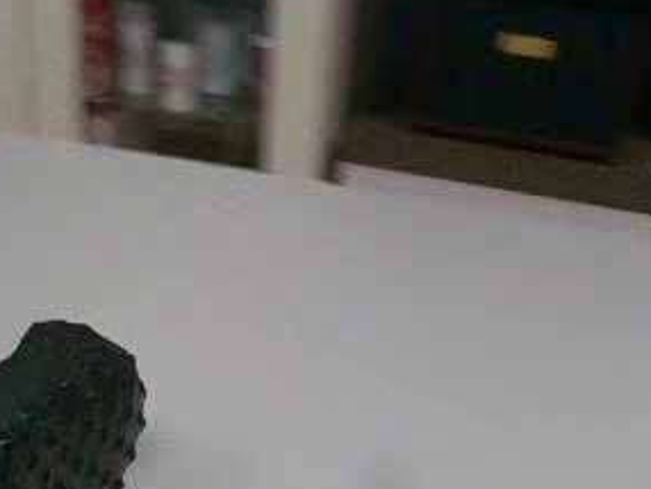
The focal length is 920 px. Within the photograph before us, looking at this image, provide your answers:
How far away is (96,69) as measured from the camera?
1.135 meters

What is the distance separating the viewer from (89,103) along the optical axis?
113.9cm

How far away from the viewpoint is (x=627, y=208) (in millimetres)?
981

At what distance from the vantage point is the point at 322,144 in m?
1.065

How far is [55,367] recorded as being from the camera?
88 mm

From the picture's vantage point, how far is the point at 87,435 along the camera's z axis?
0.293 ft

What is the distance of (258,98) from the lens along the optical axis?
1.133 m
